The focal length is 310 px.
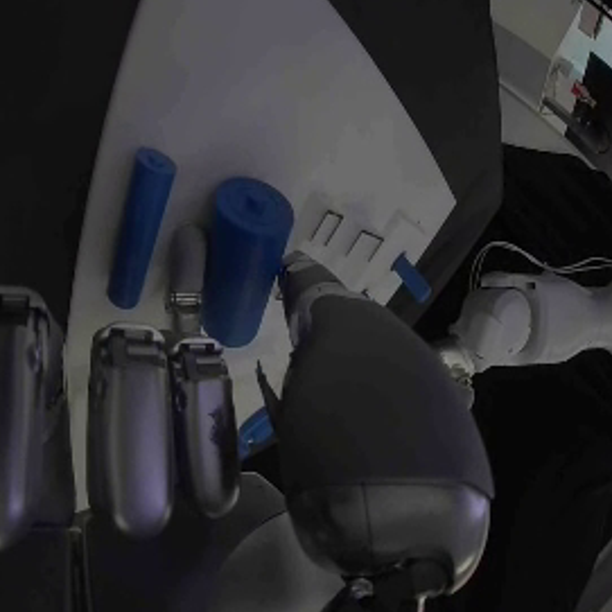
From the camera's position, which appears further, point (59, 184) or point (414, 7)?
point (414, 7)

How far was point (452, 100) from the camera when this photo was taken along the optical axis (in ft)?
0.702

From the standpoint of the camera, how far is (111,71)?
2.65 inches

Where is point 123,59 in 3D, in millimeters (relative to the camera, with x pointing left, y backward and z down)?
(50, -66, -59)

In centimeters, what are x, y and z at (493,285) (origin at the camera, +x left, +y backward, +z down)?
(-29.4, -43.8, -2.3)

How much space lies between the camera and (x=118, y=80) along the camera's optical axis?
6.8cm

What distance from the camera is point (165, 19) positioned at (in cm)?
6.7

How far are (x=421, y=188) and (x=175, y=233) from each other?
22.4cm

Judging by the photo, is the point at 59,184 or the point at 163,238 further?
the point at 163,238

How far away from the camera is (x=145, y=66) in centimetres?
7.1

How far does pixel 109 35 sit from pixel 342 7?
9.2 centimetres

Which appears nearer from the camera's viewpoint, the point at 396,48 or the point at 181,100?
the point at 181,100

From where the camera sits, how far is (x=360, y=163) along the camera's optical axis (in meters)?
0.176

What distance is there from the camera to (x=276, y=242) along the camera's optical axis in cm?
10.8

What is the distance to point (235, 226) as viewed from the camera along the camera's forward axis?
100mm

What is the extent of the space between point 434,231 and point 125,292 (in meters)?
0.359

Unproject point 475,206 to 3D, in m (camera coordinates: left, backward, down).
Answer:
(-0.288, -0.471, -0.128)

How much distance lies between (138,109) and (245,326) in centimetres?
8.0

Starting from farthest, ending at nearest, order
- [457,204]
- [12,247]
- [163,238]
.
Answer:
[457,204] → [163,238] → [12,247]

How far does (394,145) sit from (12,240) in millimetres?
210

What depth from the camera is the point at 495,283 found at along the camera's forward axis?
0.437 metres

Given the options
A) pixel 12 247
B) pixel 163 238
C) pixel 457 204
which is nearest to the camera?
pixel 12 247

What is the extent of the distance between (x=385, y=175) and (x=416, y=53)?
69 millimetres
